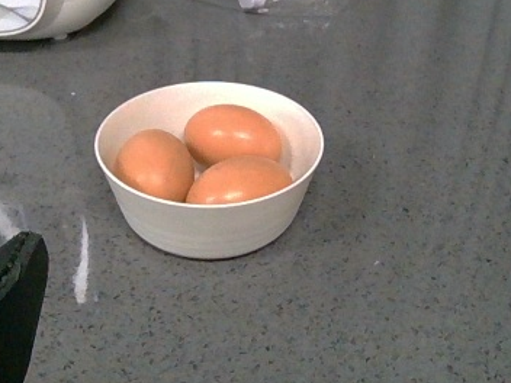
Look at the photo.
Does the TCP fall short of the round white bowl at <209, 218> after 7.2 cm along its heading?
yes

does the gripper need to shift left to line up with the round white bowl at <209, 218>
yes

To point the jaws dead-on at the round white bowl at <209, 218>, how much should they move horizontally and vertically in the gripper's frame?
left 1.5 cm / down 10.1 cm

